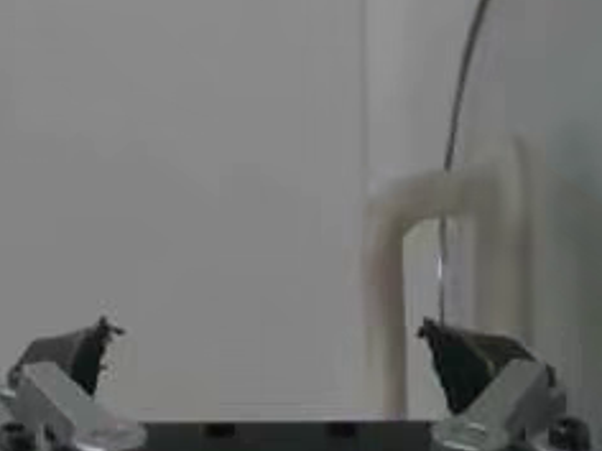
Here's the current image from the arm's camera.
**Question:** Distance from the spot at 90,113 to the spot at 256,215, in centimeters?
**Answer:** 13.3 centimeters.

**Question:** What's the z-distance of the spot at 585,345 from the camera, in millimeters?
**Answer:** 293 millimeters.

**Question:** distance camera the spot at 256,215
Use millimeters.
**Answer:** 583 millimeters.

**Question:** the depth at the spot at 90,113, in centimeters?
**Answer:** 55.3 centimeters.

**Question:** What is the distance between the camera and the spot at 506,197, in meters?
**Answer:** 0.338 meters.

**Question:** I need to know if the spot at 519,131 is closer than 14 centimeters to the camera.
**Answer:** No.

